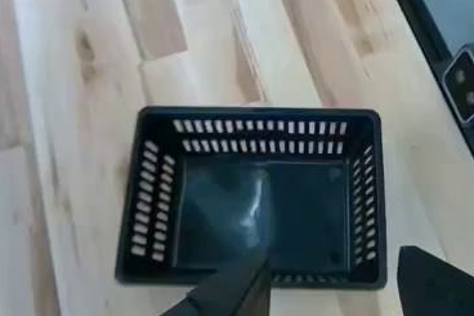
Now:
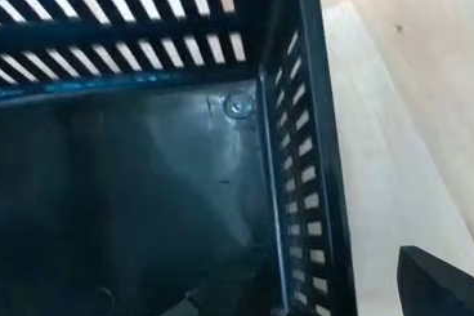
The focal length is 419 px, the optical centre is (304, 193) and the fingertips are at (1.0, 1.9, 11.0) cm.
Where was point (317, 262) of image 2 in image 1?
[370, 235]
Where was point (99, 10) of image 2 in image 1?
[284, 129]
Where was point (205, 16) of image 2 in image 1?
[331, 135]
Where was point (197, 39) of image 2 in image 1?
[324, 143]
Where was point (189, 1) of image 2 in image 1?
[327, 129]
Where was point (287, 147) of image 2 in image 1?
[360, 191]
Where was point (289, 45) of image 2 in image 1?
[365, 150]
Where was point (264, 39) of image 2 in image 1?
[352, 146]
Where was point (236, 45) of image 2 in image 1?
[339, 147]
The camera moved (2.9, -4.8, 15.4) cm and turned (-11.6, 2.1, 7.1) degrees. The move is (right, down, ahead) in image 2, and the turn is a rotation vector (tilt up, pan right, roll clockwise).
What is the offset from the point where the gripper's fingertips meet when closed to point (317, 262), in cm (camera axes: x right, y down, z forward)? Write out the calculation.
Same point in image 1: (370, 235)
Lens distortion: small
Without the rotation = (370, 235) rotated by (11.6, -2.1, -7.1) degrees = (354, 143)
Shift in y = 143 − 262 = -119 px
Pixels from centre = 143 − 193 = -50 px
Depth = (focal length × move down − pixels from centre × move ahead) ÷ shift = (419 × (-4.8) − (-50) × 15.4) ÷ (-119) = (-2011.2 − (-770)) ÷ (-119) = -1241.2 ÷ (-119) = 10.4 cm
Right of the camera = (x − centre x) × depth ÷ focal length = (317 − 304) × 10.4 ÷ 419 = 0.3 cm
Down from the camera = (y − centre y) × depth ÷ focal length = (262 − 193) × 10.4 ÷ 419 = 1.7 cm
Offset = (right, down, depth) − fingertips = (0.3, 1.7, 10.4) − (1.0, 1.9, 11.0) = (-0.7, -0.2, -0.6) cm
Between the fingers? yes
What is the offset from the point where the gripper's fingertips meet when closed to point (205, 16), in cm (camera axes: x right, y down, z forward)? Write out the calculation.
Same point in image 1: (331, 135)
Lens distortion: small
Without the rotation = (331, 135) rotated by (11.6, -2.1, -7.1) degrees = (303, 43)
Shift in x = 303 − 205 = 98 px
Pixels from centre = 303 − 304 = -1 px
Depth = (focal length × move right − pixels from centre × move ahead) ÷ shift = (419 × 2.9 − (-1) × 15.4) ÷ 98 = (1215.1 − (-15.4)) ÷ 98 = 1230.5 ÷ 98 = 12.6 cm
Right of the camera = (x − centre x) × depth ÷ focal length = (205 − 304) × 12.6 ÷ 419 = -3.0 cm
Down from the camera = (y − centre y) × depth ÷ focal length = (16 − 193) × 12.6 ÷ 419 = -5.3 cm
Offset = (right, down, depth) − fingertips = (-3.0, -5.3, 12.6) − (1.0, 1.9, 11.0) = (-4.0, -7.2, 1.6) cm
Between the fingers? no
